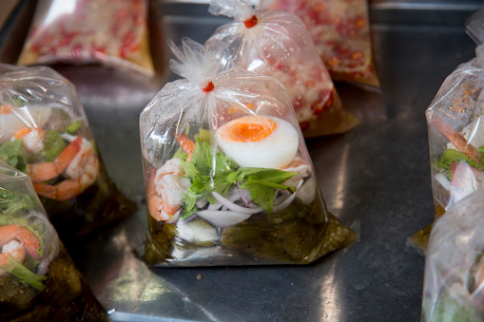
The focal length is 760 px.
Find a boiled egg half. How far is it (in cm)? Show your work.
Location: (259, 142)
Opposite edges: (217, 138), (298, 144)
Apparent span = √((298 − 217)² + (144 − 138)²) = 81 px
Actual span ≈ 5.3 cm
Distance from the camera = focal length × actual span / apparent span = 760 × 5.3 / 81 = 49.7 cm
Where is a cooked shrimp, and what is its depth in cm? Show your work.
Location: (70, 168)
Opposite edges: (35, 190), (95, 154)
Apparent span = √((95 − 35)² + (190 − 154)²) = 70 px
Actual span ≈ 5.0 cm
Distance from the camera = focal length × actual span / apparent span = 760 × 5.0 / 70 = 54.3 cm
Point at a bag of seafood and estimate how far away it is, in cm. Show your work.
Location: (229, 172)
Opposite edges: (170, 43), (277, 263)
Apparent span = √((277 − 170)² + (263 − 43)²) = 245 px
Actual span ≈ 16.4 cm
Distance from the camera = focal length × actual span / apparent span = 760 × 16.4 / 245 = 50.9 cm
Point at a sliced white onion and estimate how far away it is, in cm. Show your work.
Location: (222, 217)
Opposite edges: (197, 213), (247, 218)
Apparent span = √((247 − 197)² + (218 − 213)²) = 50 px
Actual span ≈ 3.3 cm
Distance from the camera = focal length × actual span / apparent span = 760 × 3.3 / 50 = 50.2 cm
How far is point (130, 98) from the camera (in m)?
0.71
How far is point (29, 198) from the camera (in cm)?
48.6
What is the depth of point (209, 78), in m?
0.51
